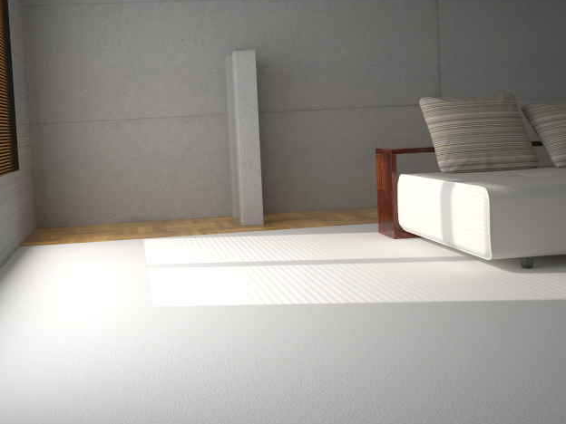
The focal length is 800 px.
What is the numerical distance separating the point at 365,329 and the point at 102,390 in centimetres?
131

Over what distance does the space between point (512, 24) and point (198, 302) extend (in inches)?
239

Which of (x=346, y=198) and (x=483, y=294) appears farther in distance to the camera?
(x=346, y=198)

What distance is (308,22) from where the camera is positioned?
8584mm

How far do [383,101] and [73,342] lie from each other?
19.1 ft

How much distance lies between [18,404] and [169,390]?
0.55m

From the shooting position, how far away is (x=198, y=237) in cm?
702

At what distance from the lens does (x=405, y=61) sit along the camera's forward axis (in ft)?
29.0

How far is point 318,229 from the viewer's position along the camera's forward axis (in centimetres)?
723

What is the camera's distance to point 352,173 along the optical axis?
8.85 metres

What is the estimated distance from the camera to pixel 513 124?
6.37m

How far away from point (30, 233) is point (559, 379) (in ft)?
19.1

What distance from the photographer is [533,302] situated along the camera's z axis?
4.19 m

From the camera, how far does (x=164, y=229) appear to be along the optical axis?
25.2ft

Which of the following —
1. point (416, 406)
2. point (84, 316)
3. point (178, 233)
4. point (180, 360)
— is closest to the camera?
point (416, 406)

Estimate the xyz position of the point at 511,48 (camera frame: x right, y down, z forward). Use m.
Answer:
(2.52, -1.82, 9.06)

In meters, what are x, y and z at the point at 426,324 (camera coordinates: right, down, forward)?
(0.66, 0.52, 3.81)

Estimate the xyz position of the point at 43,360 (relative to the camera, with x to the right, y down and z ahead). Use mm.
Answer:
(-1029, 639, 3412)

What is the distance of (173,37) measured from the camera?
27.3 feet

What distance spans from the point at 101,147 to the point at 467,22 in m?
4.23

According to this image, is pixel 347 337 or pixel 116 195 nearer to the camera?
pixel 347 337

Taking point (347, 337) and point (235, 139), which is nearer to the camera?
point (347, 337)

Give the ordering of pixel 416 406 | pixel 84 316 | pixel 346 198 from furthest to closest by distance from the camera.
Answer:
1. pixel 346 198
2. pixel 84 316
3. pixel 416 406
